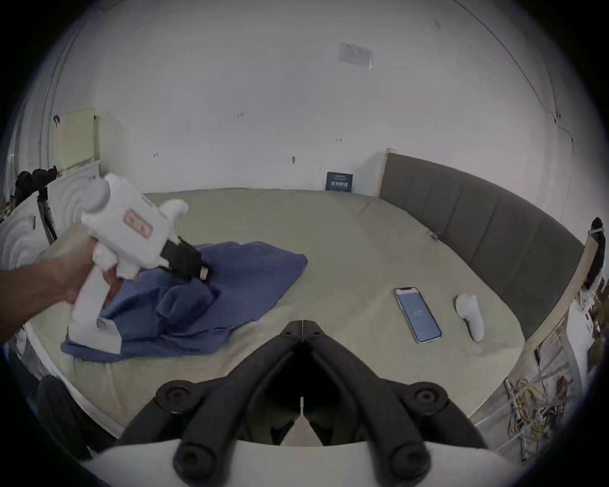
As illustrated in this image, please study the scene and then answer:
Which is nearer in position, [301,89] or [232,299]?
[232,299]

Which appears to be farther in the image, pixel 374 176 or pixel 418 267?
pixel 374 176

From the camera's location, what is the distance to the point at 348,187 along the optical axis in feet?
3.826

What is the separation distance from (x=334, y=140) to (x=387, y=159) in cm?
36.3

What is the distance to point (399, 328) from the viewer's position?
0.295m

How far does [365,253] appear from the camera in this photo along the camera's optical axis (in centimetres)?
50.0

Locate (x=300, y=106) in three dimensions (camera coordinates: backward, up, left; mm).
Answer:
(-871, 820, 25)

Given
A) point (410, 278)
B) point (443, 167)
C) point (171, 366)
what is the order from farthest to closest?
point (443, 167) > point (410, 278) > point (171, 366)

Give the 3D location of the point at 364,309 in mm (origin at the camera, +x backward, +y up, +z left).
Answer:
(-334, -131, -120)

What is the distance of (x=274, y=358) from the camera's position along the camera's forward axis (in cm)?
6.9

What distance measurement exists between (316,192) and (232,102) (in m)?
0.776

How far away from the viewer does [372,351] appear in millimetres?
257

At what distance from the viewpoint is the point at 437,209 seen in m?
0.590

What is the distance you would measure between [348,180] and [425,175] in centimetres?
55.8

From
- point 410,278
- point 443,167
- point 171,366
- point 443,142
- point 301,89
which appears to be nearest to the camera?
point 171,366

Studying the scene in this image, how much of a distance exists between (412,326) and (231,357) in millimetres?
336

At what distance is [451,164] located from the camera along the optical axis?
110.8 cm

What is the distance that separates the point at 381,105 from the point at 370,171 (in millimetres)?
481

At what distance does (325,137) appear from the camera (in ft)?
3.238

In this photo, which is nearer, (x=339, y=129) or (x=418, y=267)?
(x=418, y=267)

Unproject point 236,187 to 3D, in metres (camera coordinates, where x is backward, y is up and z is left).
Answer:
(-1.086, 0.370, 0.445)

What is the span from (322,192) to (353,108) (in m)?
0.594

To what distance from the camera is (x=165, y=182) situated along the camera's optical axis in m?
0.977
